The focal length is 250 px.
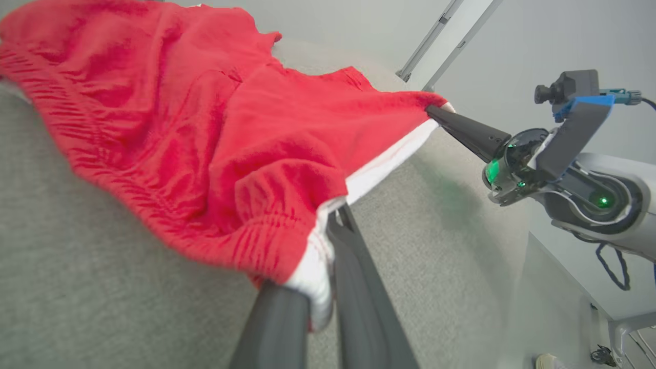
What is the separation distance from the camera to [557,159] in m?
0.185

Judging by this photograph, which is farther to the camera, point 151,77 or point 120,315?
point 151,77

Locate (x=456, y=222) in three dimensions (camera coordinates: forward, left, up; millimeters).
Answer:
(262, -135, -47)

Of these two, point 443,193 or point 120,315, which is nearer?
point 120,315

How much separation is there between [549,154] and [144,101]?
0.951 feet

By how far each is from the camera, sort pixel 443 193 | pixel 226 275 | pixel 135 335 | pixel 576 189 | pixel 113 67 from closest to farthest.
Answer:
pixel 135 335
pixel 226 275
pixel 113 67
pixel 576 189
pixel 443 193

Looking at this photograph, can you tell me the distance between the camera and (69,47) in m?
0.153

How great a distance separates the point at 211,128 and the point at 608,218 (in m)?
0.292

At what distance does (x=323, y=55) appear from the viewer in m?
0.396

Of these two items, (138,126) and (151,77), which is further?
(151,77)

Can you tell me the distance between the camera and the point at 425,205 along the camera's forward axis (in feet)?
0.822

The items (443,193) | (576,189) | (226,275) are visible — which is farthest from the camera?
(443,193)

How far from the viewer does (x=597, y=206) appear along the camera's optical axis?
0.605ft

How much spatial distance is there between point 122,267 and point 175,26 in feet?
0.641

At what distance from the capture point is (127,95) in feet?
0.504

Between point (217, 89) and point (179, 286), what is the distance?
130mm

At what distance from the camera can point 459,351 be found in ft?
0.555

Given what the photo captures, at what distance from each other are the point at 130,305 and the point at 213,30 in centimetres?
23.2

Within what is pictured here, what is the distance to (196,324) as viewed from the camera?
0.106 metres

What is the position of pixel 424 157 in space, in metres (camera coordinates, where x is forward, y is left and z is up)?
(0.316, -0.121, 0.027)

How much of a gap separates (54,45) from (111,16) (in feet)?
0.156

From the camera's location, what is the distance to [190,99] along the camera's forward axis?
162 millimetres

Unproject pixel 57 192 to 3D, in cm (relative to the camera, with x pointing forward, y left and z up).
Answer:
(10.7, 12.2, -0.6)
